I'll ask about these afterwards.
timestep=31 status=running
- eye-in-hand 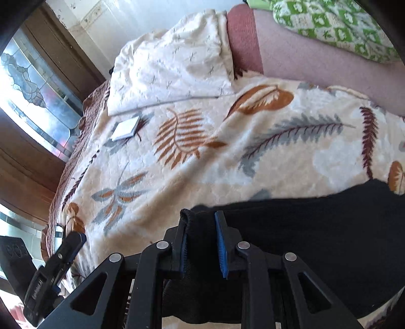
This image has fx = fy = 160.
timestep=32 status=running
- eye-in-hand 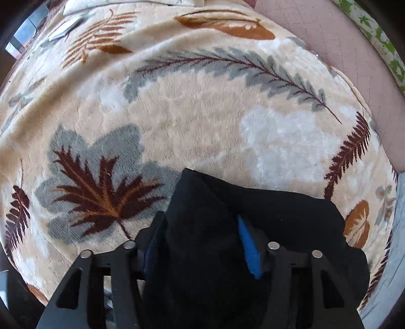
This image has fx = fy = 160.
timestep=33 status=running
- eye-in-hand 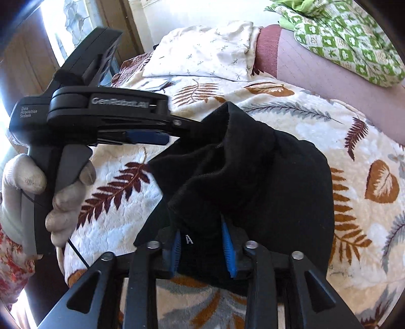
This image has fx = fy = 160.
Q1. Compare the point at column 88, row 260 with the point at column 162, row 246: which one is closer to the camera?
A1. The point at column 162, row 246

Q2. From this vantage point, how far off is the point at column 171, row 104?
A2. 33.5 cm

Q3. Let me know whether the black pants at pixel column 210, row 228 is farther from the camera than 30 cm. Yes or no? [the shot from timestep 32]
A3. No

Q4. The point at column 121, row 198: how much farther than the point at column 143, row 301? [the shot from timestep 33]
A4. 15.7 cm

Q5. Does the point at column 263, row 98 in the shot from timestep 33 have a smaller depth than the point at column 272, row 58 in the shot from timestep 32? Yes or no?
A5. No

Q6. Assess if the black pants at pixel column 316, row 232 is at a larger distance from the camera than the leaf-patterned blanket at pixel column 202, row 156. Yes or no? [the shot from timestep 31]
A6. No

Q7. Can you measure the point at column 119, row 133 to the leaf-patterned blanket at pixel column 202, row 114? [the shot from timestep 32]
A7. 7.3 cm

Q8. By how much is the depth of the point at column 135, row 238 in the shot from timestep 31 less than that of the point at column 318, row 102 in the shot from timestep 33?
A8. 8.4 cm

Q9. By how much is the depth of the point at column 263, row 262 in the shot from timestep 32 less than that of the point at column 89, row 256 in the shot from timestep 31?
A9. 16.1 cm

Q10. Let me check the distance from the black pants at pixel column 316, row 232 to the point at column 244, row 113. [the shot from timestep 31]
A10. 23.1 cm

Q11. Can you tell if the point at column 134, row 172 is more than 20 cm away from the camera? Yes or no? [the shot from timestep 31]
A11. Yes

